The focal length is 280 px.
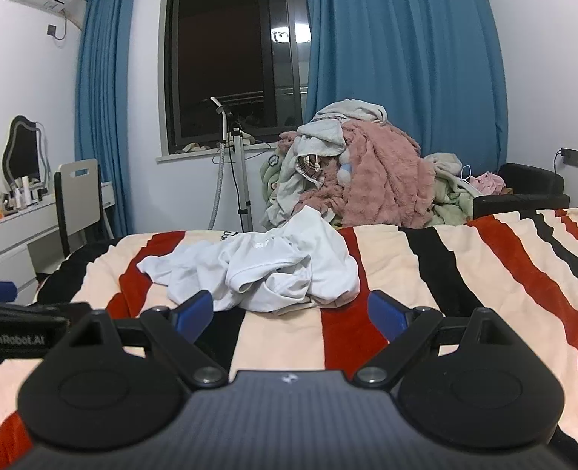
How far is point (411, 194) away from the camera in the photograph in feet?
3.64

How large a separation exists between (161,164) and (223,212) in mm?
597

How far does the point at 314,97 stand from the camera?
58.97 inches

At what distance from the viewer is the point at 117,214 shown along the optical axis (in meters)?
1.72

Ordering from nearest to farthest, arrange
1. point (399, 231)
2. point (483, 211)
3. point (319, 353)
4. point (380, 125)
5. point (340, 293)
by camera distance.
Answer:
point (319, 353) → point (340, 293) → point (399, 231) → point (483, 211) → point (380, 125)

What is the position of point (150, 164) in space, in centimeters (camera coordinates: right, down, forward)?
(-97.5, -48.9, 175.8)

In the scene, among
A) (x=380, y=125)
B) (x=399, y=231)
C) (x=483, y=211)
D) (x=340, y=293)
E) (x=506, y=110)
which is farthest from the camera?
(x=506, y=110)

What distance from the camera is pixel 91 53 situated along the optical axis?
134.4cm

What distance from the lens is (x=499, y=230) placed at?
53.7 cm

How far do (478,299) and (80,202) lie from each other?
1615 millimetres

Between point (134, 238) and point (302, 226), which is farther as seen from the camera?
point (134, 238)

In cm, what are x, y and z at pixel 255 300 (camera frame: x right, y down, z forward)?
(-4.8, 9.4, 39.0)

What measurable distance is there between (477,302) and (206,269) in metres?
0.46

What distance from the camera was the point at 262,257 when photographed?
0.42 metres

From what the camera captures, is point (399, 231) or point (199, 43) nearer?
point (399, 231)

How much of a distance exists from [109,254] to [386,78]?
167.6 cm

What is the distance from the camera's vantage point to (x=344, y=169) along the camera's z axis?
1.19m

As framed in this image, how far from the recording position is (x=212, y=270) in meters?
0.43

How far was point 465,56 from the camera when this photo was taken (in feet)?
4.26

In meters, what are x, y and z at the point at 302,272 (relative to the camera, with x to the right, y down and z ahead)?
(0.020, 0.058, 0.432)

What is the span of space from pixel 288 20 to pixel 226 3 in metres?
0.49

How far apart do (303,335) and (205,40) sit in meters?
2.03

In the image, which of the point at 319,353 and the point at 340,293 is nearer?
the point at 319,353
